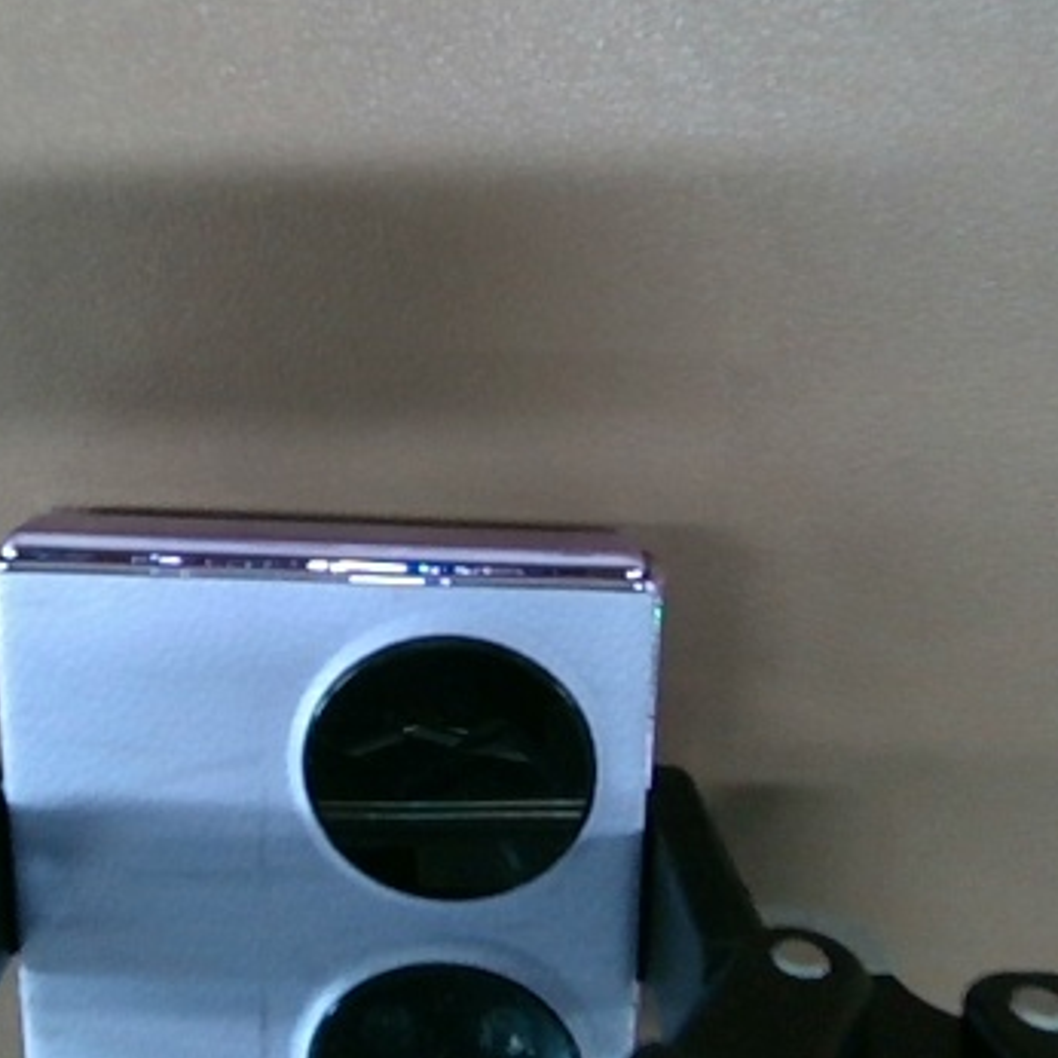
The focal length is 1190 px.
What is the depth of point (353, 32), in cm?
13.0
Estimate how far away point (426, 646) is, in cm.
12.5
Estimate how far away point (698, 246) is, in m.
0.132
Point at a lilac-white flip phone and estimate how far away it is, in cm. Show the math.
Pixel: (331, 796)
Edge pixels: (7, 796), (643, 796)
Apparent size = 643 - 7 = 636 px
Real size: about 7.1 cm
Depth = focal length * real size / apparent size = 1190 * 7.1 / 636 = 13.3 cm
